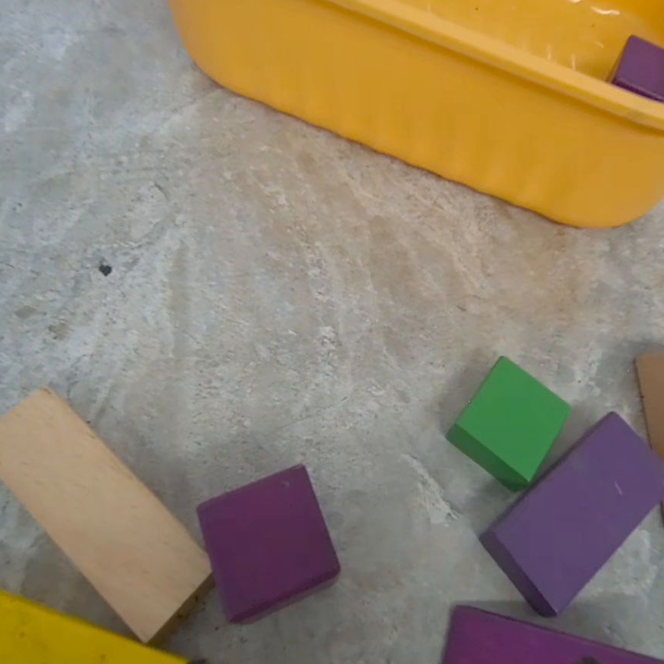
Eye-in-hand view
- Would you say the green cube is wider than 0.05 m?
- nope
- Need depth of the purple bar at pixel (x=511, y=660) from the camera.
- about 0.144 m
- How far would I have to move to get from the purple bar at pixel (x=511, y=660) to the green cube at pixel (x=506, y=430) in a straight line?
- about 0.062 m
